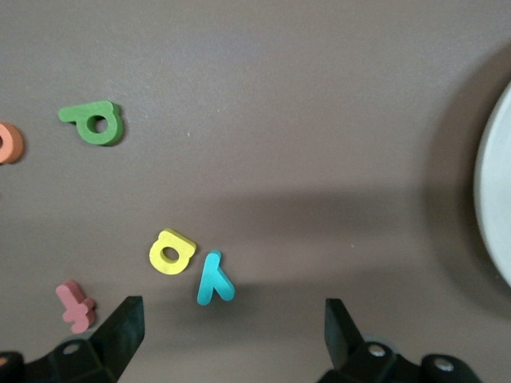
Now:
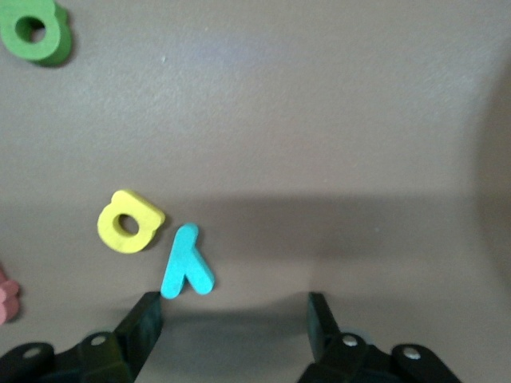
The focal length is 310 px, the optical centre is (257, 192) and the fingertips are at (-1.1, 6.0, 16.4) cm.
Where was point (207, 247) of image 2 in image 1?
[228, 266]
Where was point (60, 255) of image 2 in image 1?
[122, 278]
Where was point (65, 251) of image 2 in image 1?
[126, 275]
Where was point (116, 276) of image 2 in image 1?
[164, 291]
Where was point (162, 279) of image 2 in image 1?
[197, 292]
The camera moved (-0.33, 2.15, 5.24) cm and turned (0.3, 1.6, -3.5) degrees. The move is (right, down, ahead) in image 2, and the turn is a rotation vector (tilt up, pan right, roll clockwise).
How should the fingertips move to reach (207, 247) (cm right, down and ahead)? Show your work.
Same point in image 1: (228, 266)
Lens distortion: small
With the camera's turn undone = (228, 266) rotated by (-0.3, -1.6, 3.5) degrees = (215, 266)
Shift in y = 266 − 247 = 19 px
Pixels from centre = 266 − 192 = 74 px
Depth = (focal length × move down − pixels from centre × move ahead) ÷ shift = (310 × 2.15 − 74 × 5.24) ÷ 19 = (666.5 − 387.76) ÷ 19 = 278.74 ÷ 19 = 14.7 cm
Right of the camera = (x − centre x) × depth ÷ focal length = (207 − 257) × 14.7 ÷ 310 = -2.4 cm
Down from the camera = (y − centre y) × depth ÷ focal length = (247 − 192) × 14.7 ÷ 310 = 2.6 cm
Offset = (right, down, depth) − fingertips = (-2.4, 2.6, 14.7) − (-1.1, 6.0, 16.4) = (-1.3, -3.4, -1.7) cm
Would the fingertips close on that exact spot? no
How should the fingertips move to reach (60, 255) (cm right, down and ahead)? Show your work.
Same point in image 1: (122, 278)
Lens distortion: small
With the camera's turn undone = (122, 278) rotated by (-0.3, -1.6, 3.5) degrees = (106, 272)
Shift in x = 106 − 60 = 46 px
Pixels from centre = 106 − 257 = -151 px
Depth = (focal length × move right − pixels from centre × move ahead) ÷ shift = (310 × (-0.33) − (-151) × 5.24) ÷ 46 = (-102.3 − (-791.24)) ÷ 46 = 688.94 ÷ 46 = 15.0 cm
Right of the camera ≈ -9.7 cm
Down from the camera ≈ 3.1 cm
Offset = (right, down, depth) − fingertips = (-9.7, 3.1, 15.0) − (-1.1, 6.0, 16.4) = (-8.6, -2.9, -1.4) cm
Would the fingertips close on that exact spot? no
